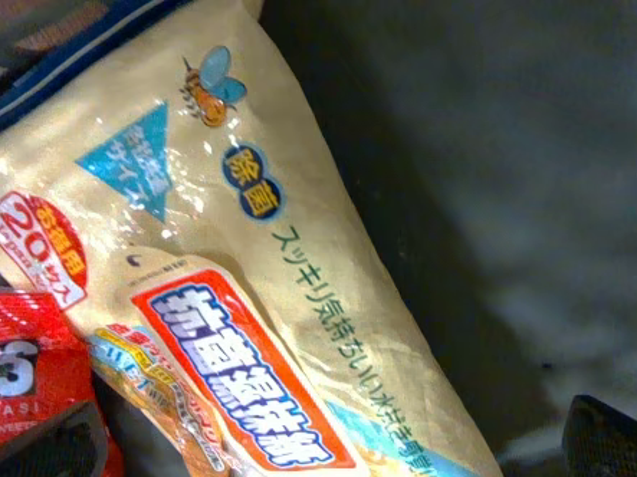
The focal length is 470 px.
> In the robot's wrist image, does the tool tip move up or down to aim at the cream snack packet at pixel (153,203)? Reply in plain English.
Up, toward the cream snack packet at pixel (153,203).
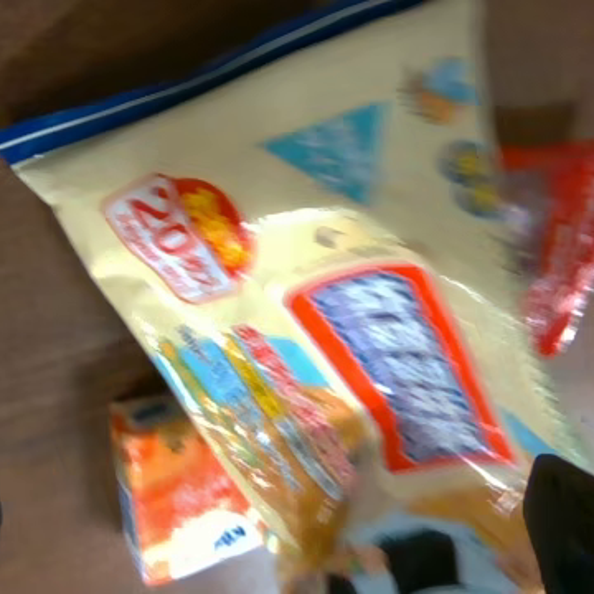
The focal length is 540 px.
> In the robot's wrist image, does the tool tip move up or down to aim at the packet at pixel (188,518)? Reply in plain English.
Down, toward the packet at pixel (188,518).
